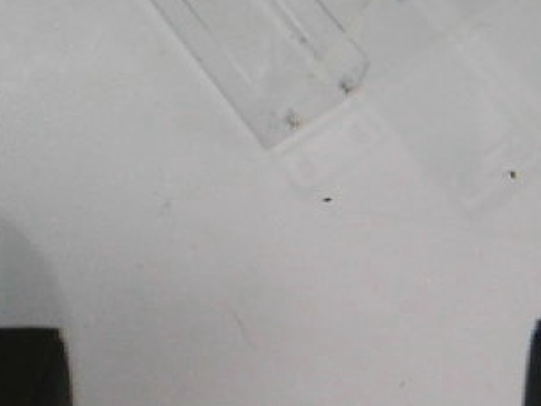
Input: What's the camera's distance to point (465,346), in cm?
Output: 36.9
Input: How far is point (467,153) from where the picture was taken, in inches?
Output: 15.8
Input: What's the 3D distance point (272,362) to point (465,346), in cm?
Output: 8.2
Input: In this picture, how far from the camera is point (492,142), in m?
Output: 0.404
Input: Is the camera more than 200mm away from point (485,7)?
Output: Yes.
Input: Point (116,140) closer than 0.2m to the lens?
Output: No.
